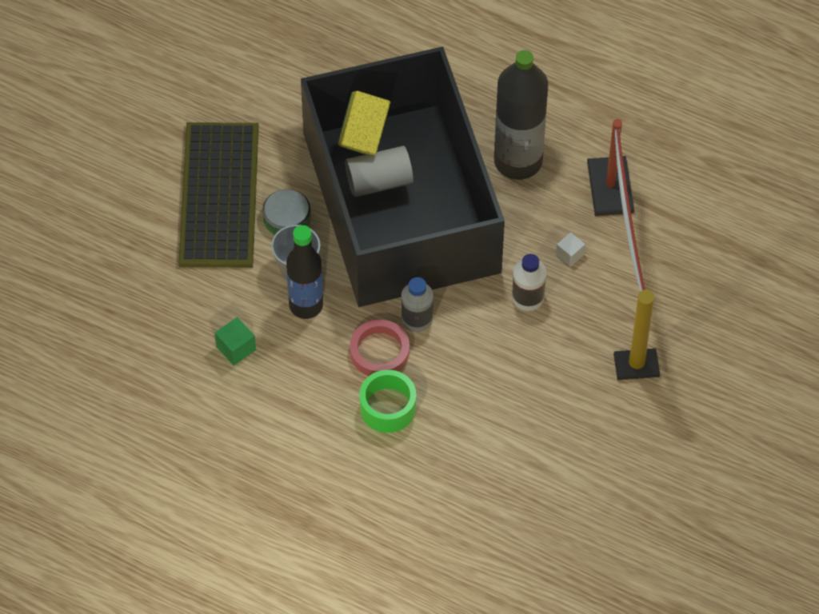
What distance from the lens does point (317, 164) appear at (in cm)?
511.7

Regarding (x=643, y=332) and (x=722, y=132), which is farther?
(x=722, y=132)

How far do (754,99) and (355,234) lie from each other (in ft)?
2.56

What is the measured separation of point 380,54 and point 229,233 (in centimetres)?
47.8

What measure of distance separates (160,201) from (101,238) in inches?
5.04

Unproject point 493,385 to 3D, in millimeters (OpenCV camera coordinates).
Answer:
(143, 135, 4940)

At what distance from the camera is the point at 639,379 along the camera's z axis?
4.95 m

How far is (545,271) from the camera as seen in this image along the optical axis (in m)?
4.96

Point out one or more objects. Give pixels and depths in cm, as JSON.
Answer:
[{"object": "bottle", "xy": [304, 276], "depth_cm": 488.8}, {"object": "sponge", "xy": [363, 123], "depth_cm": 502.9}]

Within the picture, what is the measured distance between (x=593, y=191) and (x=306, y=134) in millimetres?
521

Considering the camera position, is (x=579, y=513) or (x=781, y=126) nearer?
(x=579, y=513)

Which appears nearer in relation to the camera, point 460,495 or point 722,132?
point 460,495

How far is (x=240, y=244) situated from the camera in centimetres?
506.7

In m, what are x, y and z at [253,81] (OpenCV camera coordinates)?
(-0.285, -0.412, 5.268)

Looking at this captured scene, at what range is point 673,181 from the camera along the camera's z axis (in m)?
5.16

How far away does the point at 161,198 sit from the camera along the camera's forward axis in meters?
5.14

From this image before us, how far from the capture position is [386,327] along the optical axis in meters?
4.97

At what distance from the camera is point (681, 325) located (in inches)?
196.96
